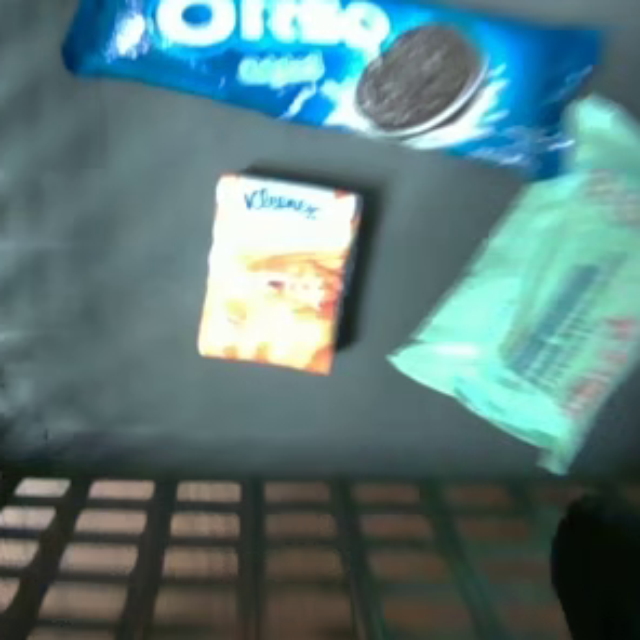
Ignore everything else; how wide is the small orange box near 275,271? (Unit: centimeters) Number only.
5.3
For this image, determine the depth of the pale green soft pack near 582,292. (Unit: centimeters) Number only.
27.1
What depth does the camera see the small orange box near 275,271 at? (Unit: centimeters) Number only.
27.2
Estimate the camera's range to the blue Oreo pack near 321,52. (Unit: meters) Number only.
0.267
